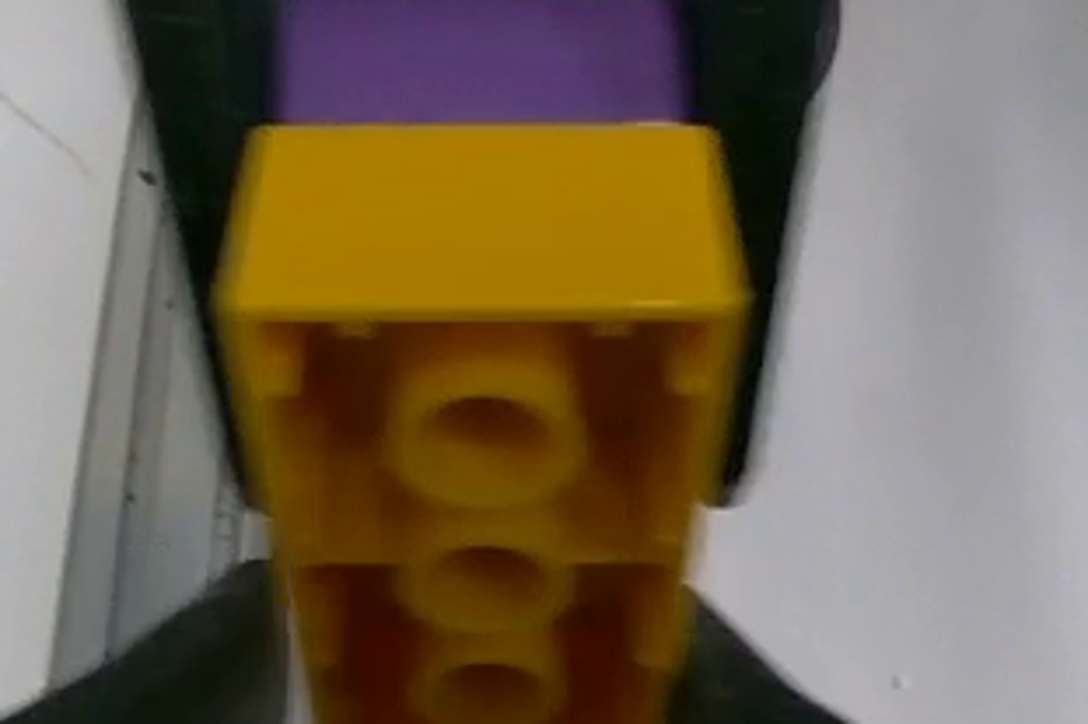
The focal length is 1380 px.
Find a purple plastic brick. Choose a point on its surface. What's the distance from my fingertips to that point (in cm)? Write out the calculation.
Where the fingertips would meet: at (454, 604), depth ≈ 14.9 cm
Purple plastic brick: at (365, 54), depth ≈ 10.6 cm
Ahead = object depth − fingertip depth = 10.6 − 14.9 = -4.3 cm
Right of the fingertips ≈ -0.5 cm
Down from the fingertips ≈ -4.7 cm
Distance = √(ahead² + right² + down²) = √((-4.3)² + (-0.5)² + (-4.7)²) = 6.4 cm
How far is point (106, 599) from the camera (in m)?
0.423
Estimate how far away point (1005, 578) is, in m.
0.528
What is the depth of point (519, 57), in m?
0.105
